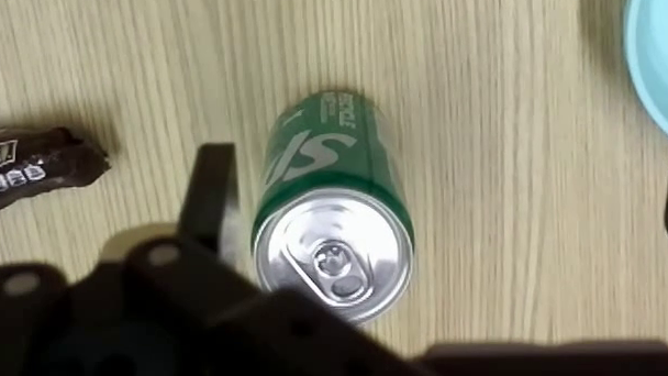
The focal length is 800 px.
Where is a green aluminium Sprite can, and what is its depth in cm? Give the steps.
Location: (332, 233)
Opposite edges: (263, 191), (409, 217)
Size in pixels = √((409 − 263)² + (217 − 191)²) = 148 px
True size ≈ 5.1 cm
Depth = focal length × true size ÷ size in pixels = 800 × 5.1 ÷ 148 = 27.6 cm
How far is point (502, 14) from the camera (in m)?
0.349
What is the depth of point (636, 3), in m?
0.314
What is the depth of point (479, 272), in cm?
38.5
